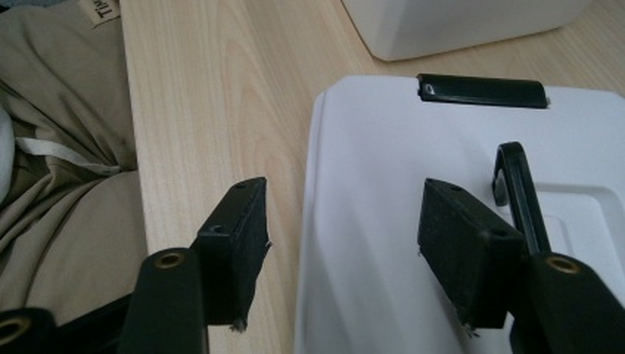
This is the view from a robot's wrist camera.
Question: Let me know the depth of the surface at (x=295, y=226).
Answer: Approx. 167mm

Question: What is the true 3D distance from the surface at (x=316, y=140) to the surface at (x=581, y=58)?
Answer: Approx. 209mm

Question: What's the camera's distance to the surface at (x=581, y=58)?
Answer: Approx. 226mm

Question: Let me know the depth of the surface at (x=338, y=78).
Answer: Approx. 207mm

